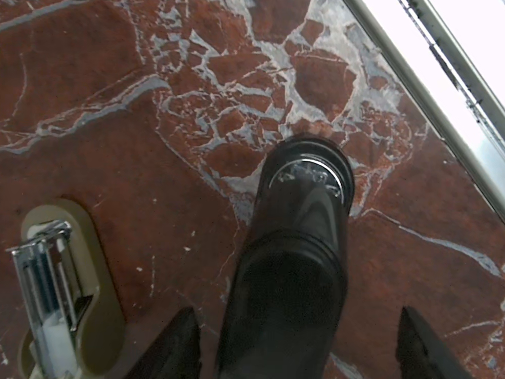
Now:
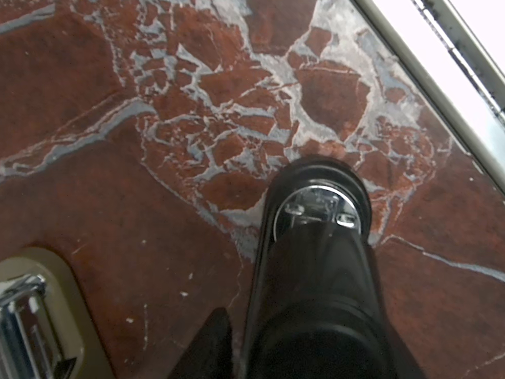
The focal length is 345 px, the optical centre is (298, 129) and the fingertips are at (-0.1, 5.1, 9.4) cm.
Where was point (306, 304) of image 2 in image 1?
[281, 232]
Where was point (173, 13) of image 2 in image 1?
[188, 2]
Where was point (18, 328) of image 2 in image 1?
[47, 263]
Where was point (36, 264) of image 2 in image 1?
[64, 212]
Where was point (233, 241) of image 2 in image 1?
[231, 204]
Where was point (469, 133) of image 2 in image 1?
[443, 120]
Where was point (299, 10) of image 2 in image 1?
[296, 4]
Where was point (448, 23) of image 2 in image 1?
[429, 22]
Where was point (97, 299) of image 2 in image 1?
[113, 248]
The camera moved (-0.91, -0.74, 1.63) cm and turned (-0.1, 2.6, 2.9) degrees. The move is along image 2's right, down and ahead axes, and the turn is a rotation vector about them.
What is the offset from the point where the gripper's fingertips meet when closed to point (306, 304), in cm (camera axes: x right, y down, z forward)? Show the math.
Same point in image 1: (281, 232)
Lens distortion: small
Without the rotation = (281, 232) rotated by (0.1, -2.6, -2.9) degrees = (271, 233)
Disparity in y = 233 - 304 = -71 px
Pixels from centre = 233 - 129 = 104 px
Depth = (focal length × move down - pixels from centre × move ahead) / disparity = (345 × (-0.74) - 104 × 1.63) / (-71) = (-255.3 - 169.52) / (-71) = -424.82 / (-71) = 6.0 cm
Right of the camera ≈ 0.1 cm
Down from the camera ≈ 2.8 cm
From the fingertips = (right, down, depth) - fingertips = (0.1, 2.8, 6.0) - (-0.1, 5.1, 9.4) = (0.2, -2.3, -3.4) cm
If I closed now, would that point be between the fingertips? no
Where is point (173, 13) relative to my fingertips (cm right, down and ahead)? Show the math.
Same point in image 1: (188, 2)
Lens distortion: small
Without the rotation = (188, 2) rotated by (0.1, -2.6, -2.9) degrees = (164, 5)
Disparity in x = 164 - 173 = -9 px, too small to triangulate
Depth by eye ≈ 11.2 cm
Right of the camera ≈ -4.1 cm
Down from the camera ≈ -3.5 cm
From the fingertips = (right, down, depth) - fingertips = (-4.1, -3.5, 11.2) - (-0.1, 5.1, 9.4) = (-4.0, -8.6, 1.8) cm
If I closed now, would that point be between the fingertips? no
